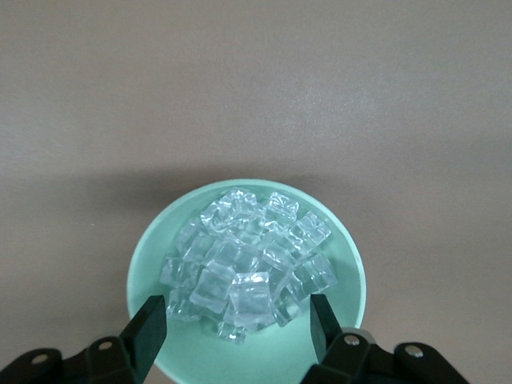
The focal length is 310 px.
How wide do my fingers need to spread to hold the ice at (210, 294)? (in metres) Digits only.
=> 0.021
